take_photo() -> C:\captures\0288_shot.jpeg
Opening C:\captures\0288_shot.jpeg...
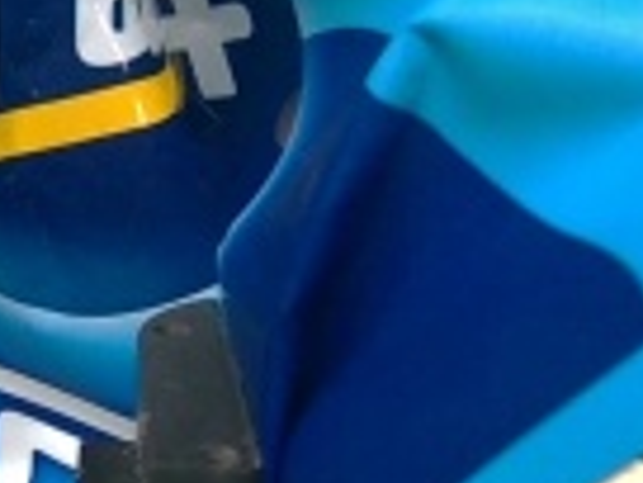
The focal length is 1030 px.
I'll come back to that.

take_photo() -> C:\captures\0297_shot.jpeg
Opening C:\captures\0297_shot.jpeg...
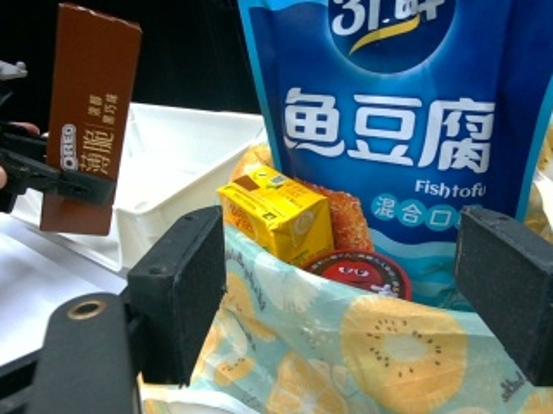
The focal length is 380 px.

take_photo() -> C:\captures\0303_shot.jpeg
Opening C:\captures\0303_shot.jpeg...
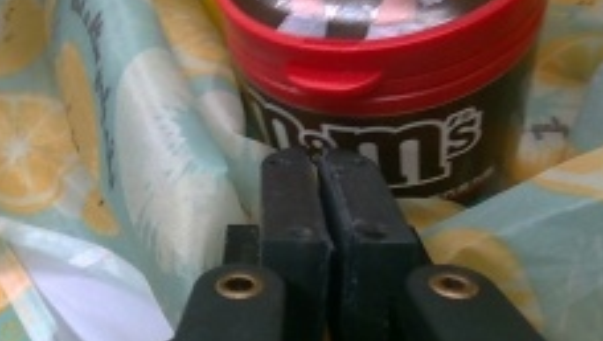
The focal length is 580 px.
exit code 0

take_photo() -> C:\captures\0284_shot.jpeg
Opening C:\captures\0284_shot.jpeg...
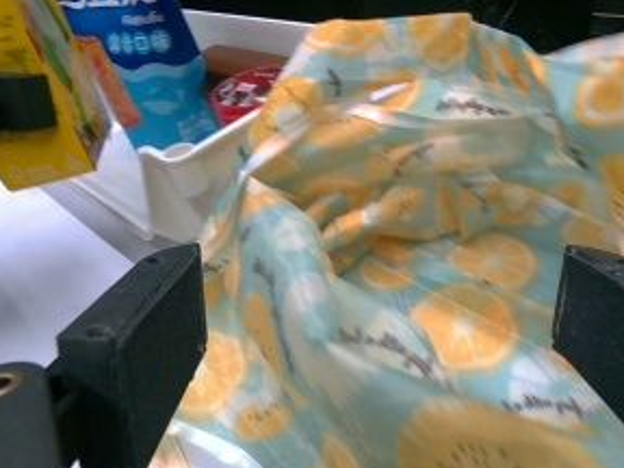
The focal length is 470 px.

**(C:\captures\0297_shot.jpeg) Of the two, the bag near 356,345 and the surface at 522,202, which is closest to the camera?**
The bag near 356,345

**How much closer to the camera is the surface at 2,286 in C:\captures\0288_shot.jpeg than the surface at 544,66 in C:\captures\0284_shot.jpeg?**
0.023 m

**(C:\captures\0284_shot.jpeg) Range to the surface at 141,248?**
0.335 m

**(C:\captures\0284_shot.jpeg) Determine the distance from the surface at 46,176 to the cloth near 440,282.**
0.200 m

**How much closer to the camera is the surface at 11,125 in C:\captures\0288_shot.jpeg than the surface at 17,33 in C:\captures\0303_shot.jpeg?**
0.067 m

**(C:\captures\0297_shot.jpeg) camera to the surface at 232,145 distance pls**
0.466 m

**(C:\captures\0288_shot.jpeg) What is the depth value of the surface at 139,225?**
0.112 m

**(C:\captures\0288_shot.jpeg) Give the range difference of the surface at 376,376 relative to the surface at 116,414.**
-0.056 m

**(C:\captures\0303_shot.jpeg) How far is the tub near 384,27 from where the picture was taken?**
0.093 m

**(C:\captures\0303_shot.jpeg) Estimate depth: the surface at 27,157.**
0.175 m

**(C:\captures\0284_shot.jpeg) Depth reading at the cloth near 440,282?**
0.246 m

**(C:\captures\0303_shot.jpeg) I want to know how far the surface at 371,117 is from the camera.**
0.093 m

